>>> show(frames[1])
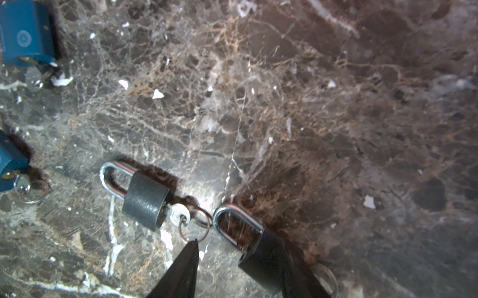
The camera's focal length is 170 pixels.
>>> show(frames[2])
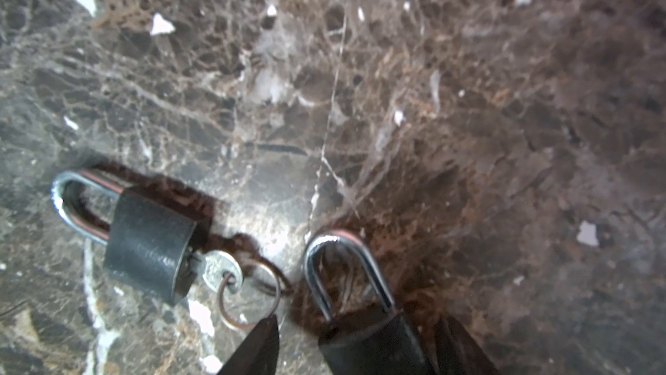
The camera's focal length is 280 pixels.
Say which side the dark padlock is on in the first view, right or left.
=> left
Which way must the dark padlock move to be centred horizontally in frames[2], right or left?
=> right
